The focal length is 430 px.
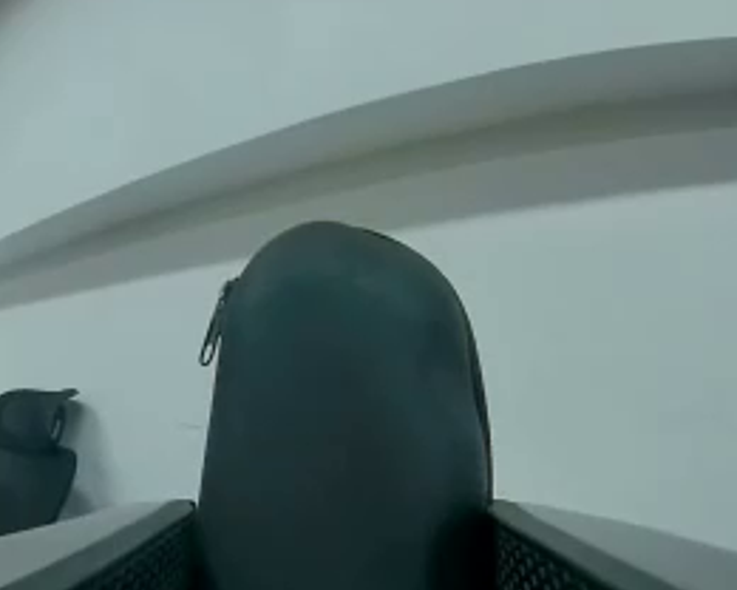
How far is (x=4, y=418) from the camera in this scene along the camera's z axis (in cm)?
89.0

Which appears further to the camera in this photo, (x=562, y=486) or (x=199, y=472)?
(x=199, y=472)

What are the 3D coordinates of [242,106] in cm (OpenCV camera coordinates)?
(-22.4, -34.0, 71.0)

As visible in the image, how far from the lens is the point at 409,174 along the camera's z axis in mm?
760

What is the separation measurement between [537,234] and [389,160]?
11.71 inches

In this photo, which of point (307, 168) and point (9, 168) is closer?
point (307, 168)

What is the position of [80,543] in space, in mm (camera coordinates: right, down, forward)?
(-58, 52, 70)

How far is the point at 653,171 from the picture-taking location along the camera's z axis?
0.62 meters

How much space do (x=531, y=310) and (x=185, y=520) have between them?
0.64 metres

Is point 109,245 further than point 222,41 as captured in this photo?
Yes

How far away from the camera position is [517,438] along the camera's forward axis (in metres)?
0.63

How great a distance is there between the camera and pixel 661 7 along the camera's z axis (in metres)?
0.49

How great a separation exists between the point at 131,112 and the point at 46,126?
1.379 ft

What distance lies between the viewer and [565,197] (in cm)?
66.4

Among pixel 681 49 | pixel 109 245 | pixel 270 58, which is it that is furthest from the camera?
pixel 109 245

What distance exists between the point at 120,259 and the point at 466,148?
2.840ft

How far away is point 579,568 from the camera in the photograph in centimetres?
7.0

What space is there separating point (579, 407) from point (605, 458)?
0.288ft

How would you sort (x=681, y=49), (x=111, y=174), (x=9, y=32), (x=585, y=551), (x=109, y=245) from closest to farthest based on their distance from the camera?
(x=585, y=551)
(x=681, y=49)
(x=111, y=174)
(x=109, y=245)
(x=9, y=32)

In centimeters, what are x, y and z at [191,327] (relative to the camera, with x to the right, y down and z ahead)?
(-38.2, 7.1, 87.5)

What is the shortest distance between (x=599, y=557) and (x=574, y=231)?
0.67 metres

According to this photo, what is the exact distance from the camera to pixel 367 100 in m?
0.62

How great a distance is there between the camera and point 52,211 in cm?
88.8
